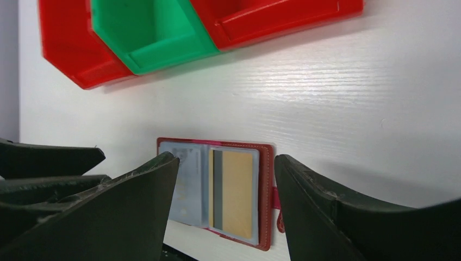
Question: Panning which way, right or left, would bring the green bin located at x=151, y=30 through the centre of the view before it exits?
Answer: left

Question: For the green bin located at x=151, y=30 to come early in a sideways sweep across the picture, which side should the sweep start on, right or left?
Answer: left

